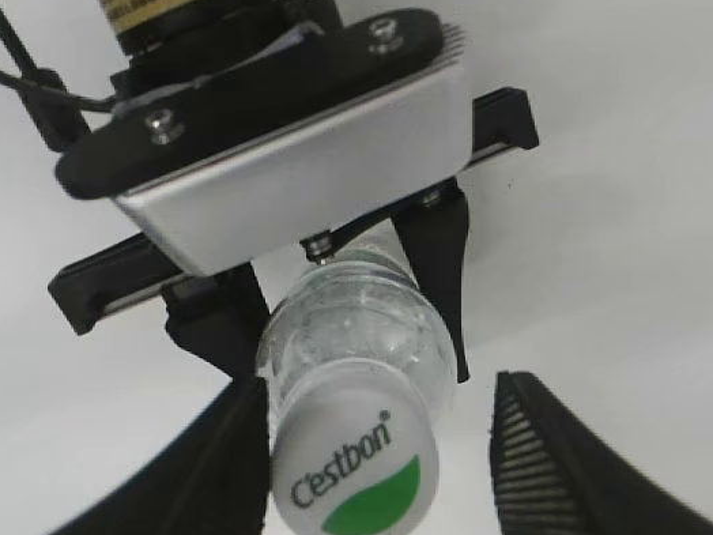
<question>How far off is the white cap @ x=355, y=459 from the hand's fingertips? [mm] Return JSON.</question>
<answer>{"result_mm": 9}</answer>
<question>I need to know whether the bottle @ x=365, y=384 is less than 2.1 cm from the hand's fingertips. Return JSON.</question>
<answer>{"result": true}</answer>
